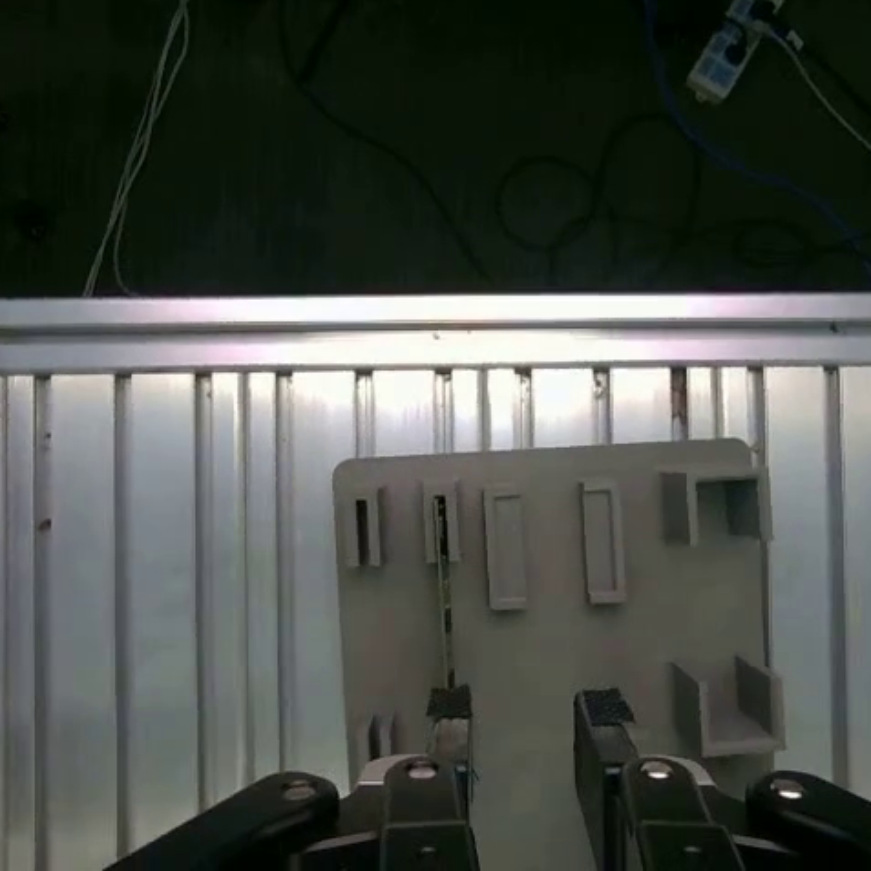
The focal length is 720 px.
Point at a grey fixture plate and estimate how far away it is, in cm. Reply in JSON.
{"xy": [601, 598], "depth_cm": 34.2}
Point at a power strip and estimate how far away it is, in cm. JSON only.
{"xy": [714, 77], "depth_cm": 121.0}
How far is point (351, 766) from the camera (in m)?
0.34
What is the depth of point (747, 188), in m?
1.22
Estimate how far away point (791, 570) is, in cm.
36.5
